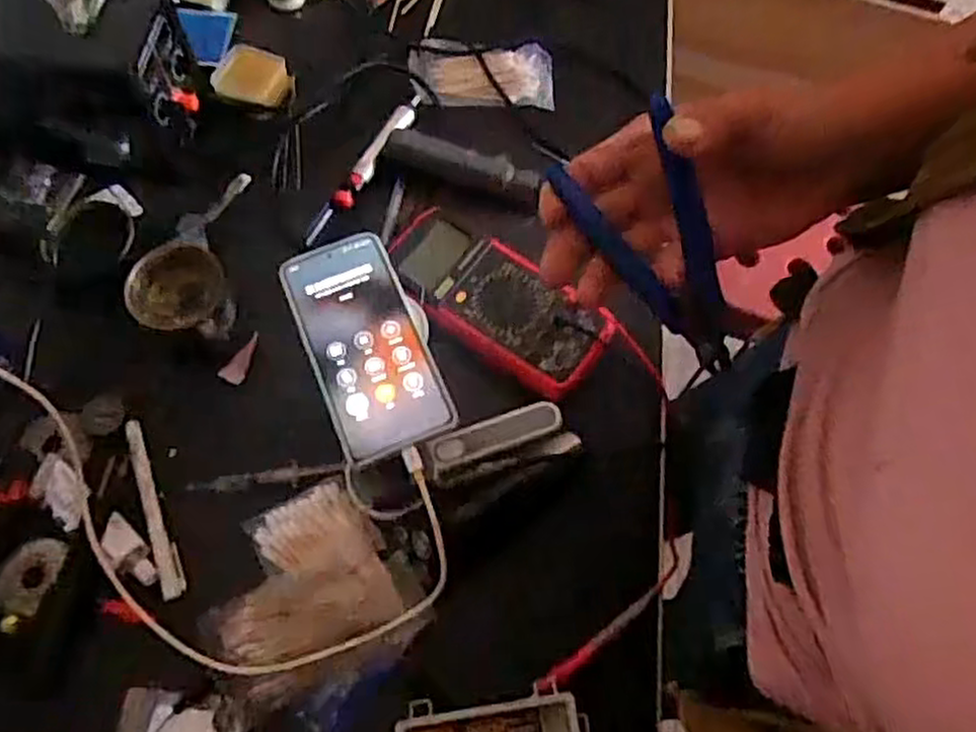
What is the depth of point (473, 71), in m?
0.739
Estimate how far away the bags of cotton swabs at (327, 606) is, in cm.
51.4
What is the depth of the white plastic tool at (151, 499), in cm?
54.2
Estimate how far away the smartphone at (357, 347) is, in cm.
53.9
